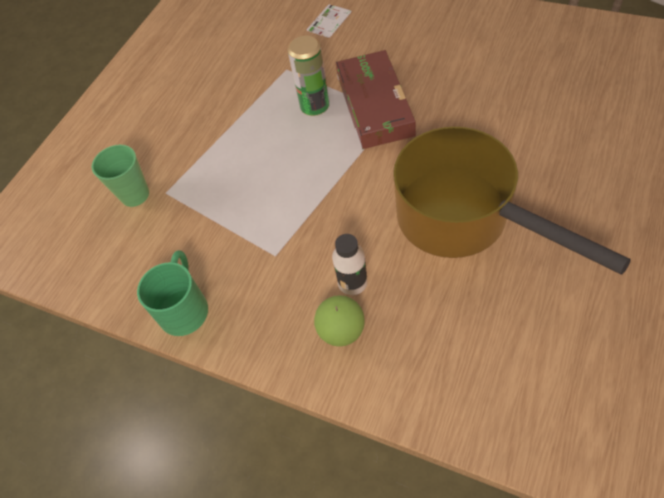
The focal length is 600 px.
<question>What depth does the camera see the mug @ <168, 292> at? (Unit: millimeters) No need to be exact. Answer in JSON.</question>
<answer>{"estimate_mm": 873}</answer>
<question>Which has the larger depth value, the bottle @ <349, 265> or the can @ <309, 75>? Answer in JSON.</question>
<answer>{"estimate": "can"}</answer>
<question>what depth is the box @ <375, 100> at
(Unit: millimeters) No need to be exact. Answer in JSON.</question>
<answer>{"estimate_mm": 998}</answer>
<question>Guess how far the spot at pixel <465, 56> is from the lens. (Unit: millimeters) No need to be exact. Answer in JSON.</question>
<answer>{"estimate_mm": 1084}</answer>
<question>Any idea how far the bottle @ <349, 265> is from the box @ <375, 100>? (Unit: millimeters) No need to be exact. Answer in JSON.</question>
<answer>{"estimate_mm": 346}</answer>
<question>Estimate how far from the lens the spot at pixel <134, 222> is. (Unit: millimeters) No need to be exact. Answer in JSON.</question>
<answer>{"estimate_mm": 966}</answer>
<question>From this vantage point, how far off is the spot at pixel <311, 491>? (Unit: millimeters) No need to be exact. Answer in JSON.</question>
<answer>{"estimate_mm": 1531}</answer>
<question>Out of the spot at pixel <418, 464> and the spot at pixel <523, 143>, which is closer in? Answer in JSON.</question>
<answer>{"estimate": "spot at pixel <523, 143>"}</answer>
